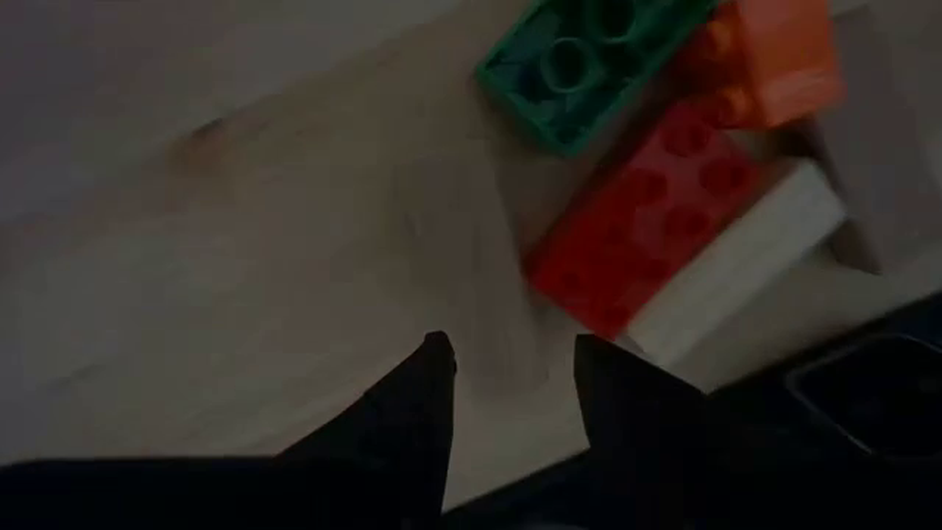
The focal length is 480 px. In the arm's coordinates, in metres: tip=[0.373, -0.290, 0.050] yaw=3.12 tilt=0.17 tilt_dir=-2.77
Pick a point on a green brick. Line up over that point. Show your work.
Green brick: pixel (589, 64)
Going straight down, the gripper lands at: (484, 289)
Error right in the image ~ 0.022 m
Error up in the image ~ 0.064 m
Image right, in the arm's axes = (cos(yaw), sin(yaw)) = (cos(3.12), sin(3.12)) = (-1.000, 0.022)
Image up, in the arm's axes = (-sin(yaw), cos(yaw)) = (-0.022, -1.000)
Move = error right * image right + error up * image up = 0.022 * (-1.000, 0.022) + 0.064 * (-0.022, -1.000) = (-0.023, -0.064) m
Goal = tip + move = (0.373, -0.290) + (-0.023, -0.064) = (0.350, -0.354) m
Distance to move = sqrt((-0.023)**2 + (-0.064)**2) = 0.068 m
Lined up before moving (within 0.02 m)? 0.068 >= 0.02, so no
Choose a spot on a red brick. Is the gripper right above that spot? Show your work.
Red brick: pixel (651, 231)
Going straight down, the gripper lands at: (484, 289)
Error right in the image ~ 0.043 m
Error up in the image ~ 0.022 m
Image right, in the arm's axes = (cos(yaw), sin(yaw)) = (cos(3.12), sin(3.12)) = (-1.000, 0.022)
Image up, in the arm's axes = (-sin(yaw), cos(yaw)) = (-0.022, -1.000)
Move = error right * image right + error up * image up = 0.043 * (-1.000, 0.022) + 0.022 * (-0.022, -1.000) = (-0.043, -0.021) m
Goal = tip + move = (0.373, -0.290) + (-0.043, -0.021) = (0.330, -0.311) m
Distance to move = sqrt((-0.043)**2 + (-0.021)**2) = 0.048 m
Lined up (within 0.02 m)? 0.048 >= 0.02, so no
